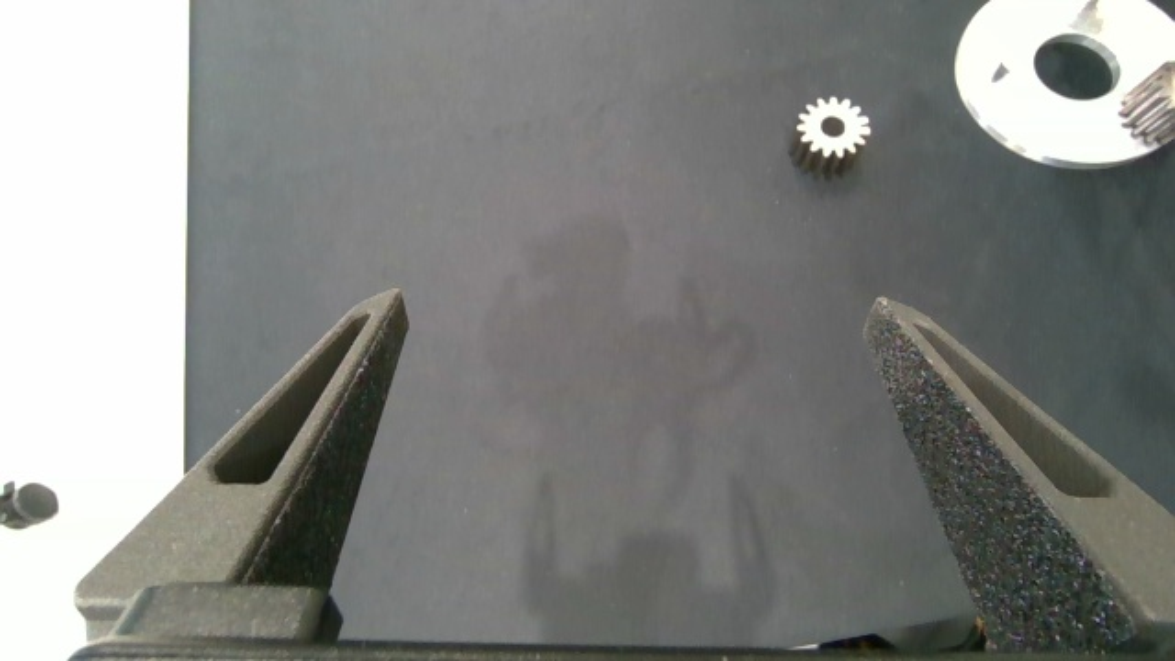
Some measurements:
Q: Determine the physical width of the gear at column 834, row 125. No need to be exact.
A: Just about 0.04m.
